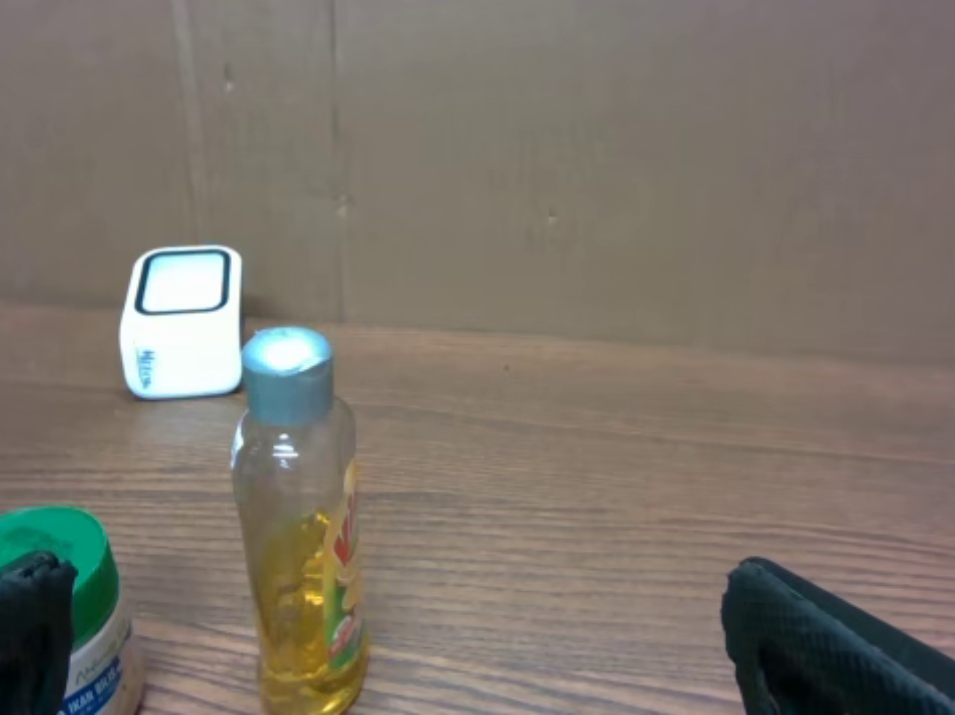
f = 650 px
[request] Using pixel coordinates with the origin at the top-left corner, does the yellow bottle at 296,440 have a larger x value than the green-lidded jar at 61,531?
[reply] yes
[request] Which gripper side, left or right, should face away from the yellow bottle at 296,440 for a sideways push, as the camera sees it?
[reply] right
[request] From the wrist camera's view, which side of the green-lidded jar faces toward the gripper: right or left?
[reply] right
